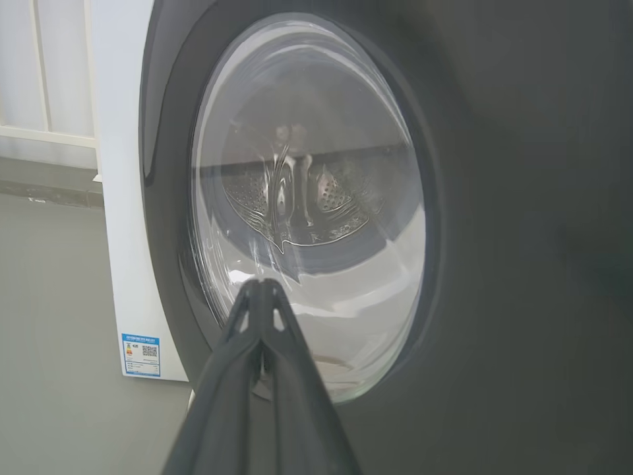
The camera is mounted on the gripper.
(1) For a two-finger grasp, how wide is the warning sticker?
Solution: approx. 6.3 centimetres
